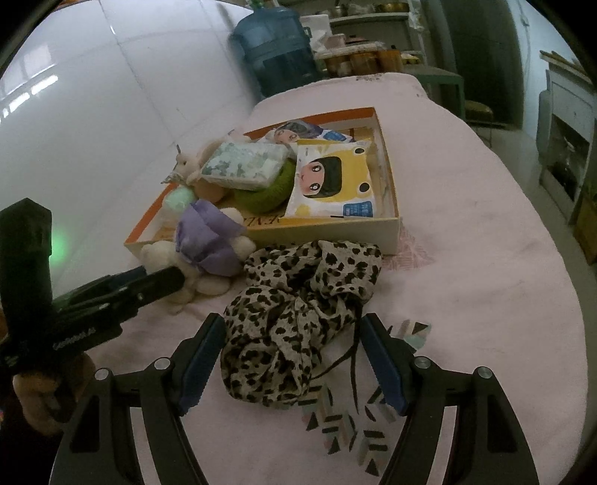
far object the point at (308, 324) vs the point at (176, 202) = point at (176, 202)
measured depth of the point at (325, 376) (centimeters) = 11
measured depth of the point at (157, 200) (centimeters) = 28
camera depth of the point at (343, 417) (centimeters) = 9
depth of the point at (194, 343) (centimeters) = 8
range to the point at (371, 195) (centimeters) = 16
